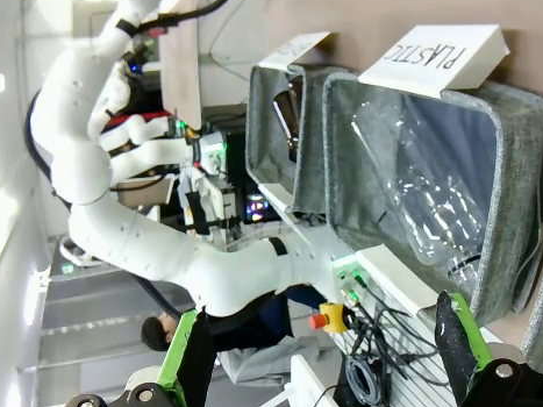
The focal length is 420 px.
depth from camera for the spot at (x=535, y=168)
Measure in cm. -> 28.9 cm
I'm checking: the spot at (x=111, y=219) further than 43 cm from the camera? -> yes
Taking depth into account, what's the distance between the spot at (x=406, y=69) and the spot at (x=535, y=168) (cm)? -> 15.5 cm
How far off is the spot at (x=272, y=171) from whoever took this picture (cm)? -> 85.9 cm
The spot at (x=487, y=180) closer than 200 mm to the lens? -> no
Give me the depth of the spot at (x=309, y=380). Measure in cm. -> 106.7 cm
